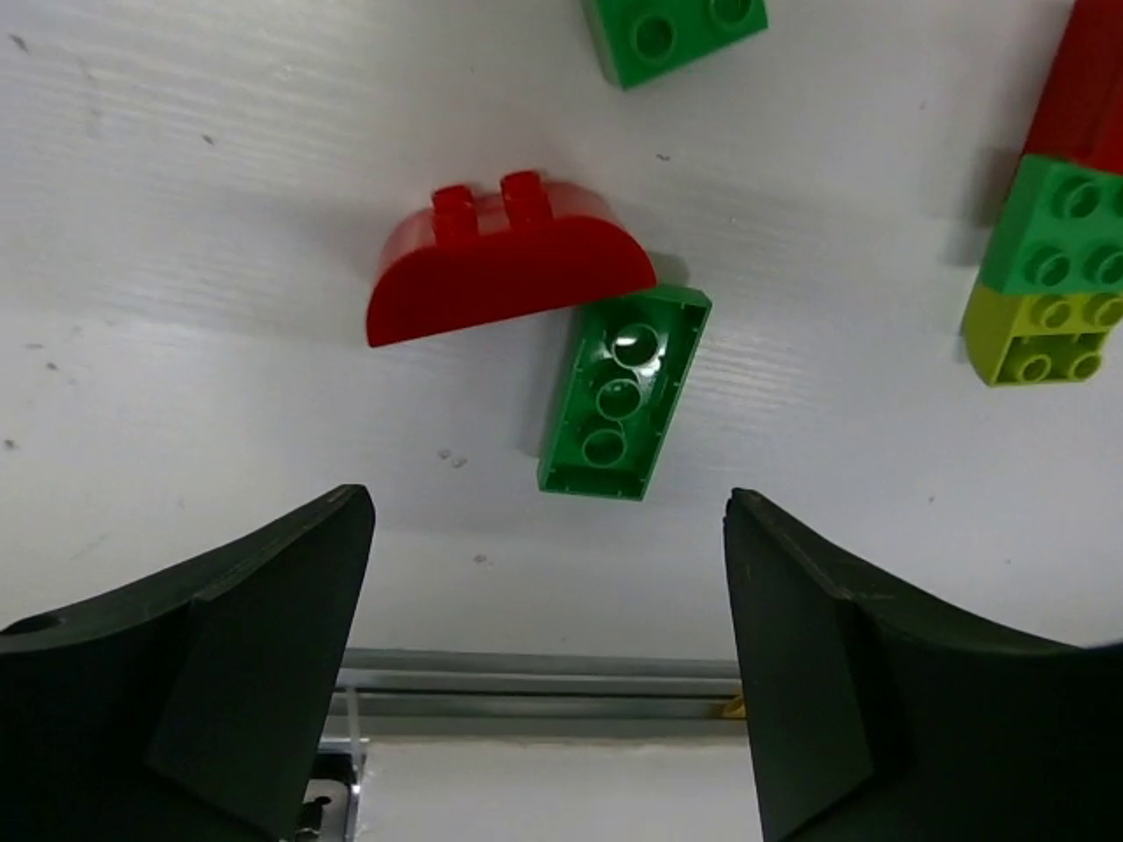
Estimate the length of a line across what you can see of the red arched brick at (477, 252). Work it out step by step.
Actual span ≈ 5.0 cm
Edge pixels: (377, 274), (618, 223)
Apparent span = sqrt((618 - 377)^2 + (274 - 223)^2) = 246 px
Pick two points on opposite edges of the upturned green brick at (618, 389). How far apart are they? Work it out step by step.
Actual span ≈ 3.1 cm
Edge pixels: (566, 376), (676, 405)
Apparent span = sqrt((676 - 566)^2 + (405 - 376)^2) = 114 px
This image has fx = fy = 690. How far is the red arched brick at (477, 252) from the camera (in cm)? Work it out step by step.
Distance = focal length * actual span / apparent span = 690 * 5.0 / 246 = 14.0 cm
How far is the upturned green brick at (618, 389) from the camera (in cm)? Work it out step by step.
Distance = focal length * actual span / apparent span = 690 * 3.1 / 114 = 18.8 cm
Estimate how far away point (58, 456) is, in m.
0.18
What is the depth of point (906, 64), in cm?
16.2
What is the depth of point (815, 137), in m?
0.17
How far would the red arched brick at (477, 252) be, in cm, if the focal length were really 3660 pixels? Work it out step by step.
Distance = focal length * actual span / apparent span = 3660 * 5.0 / 246 = 74.4 cm
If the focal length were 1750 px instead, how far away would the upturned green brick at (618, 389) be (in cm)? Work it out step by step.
Distance = focal length * actual span / apparent span = 1750 * 3.1 / 114 = 47.6 cm
